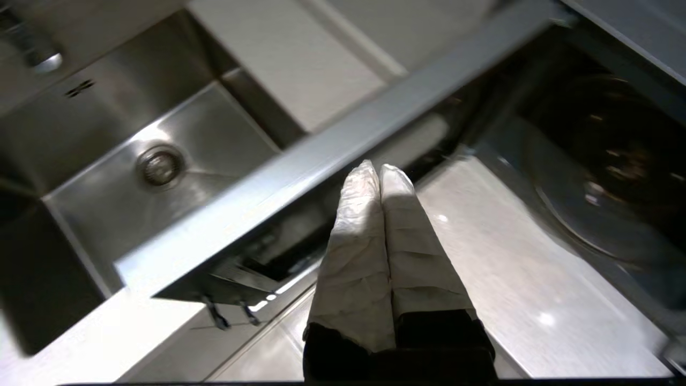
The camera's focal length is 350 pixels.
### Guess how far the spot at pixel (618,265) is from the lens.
47.4 cm

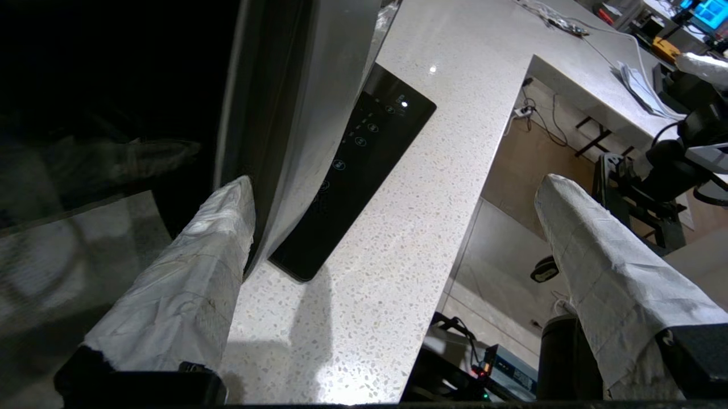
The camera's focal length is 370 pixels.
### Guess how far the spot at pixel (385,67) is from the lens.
48.5 cm

